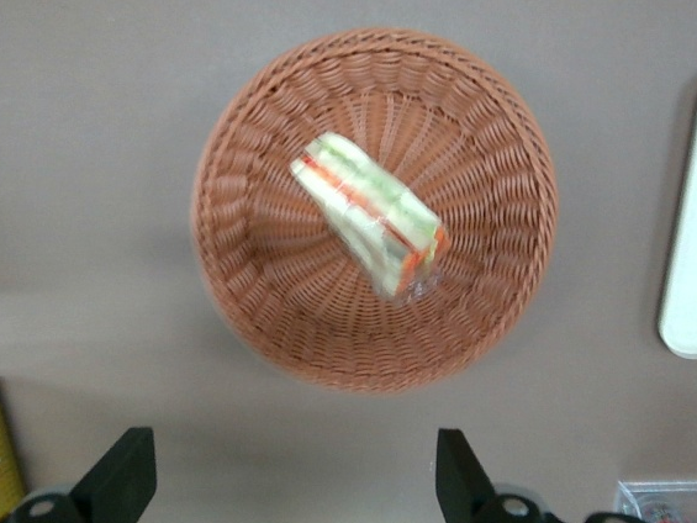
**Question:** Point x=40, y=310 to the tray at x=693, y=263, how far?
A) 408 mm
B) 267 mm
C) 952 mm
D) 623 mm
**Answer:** D)

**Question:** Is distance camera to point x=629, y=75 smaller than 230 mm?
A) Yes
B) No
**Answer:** B)

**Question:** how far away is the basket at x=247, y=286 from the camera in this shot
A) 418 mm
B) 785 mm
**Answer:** A)

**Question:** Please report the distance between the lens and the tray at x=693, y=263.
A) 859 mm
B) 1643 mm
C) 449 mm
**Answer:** C)

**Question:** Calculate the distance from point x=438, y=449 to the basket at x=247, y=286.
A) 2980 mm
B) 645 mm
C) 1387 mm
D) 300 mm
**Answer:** D)

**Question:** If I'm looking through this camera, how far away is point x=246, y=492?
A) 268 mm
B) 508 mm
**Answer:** B)

